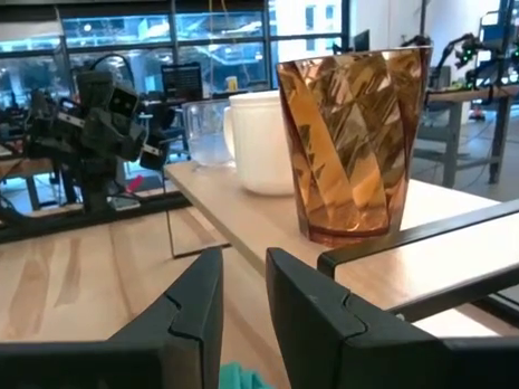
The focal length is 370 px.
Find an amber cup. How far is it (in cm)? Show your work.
Pixel: (352, 141)
Edge pixels: (290, 156), (413, 142)
Apparent span = √((413 - 290)² + (156 - 142)²) = 124 px
Physical span ≈ 6.9 cm
Distance = focal length · physical span / apparent span = 370 · 6.9 / 124 = 20.6 cm
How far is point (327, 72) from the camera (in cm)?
18.9
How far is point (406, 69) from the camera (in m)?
0.185
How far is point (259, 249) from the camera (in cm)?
23.5
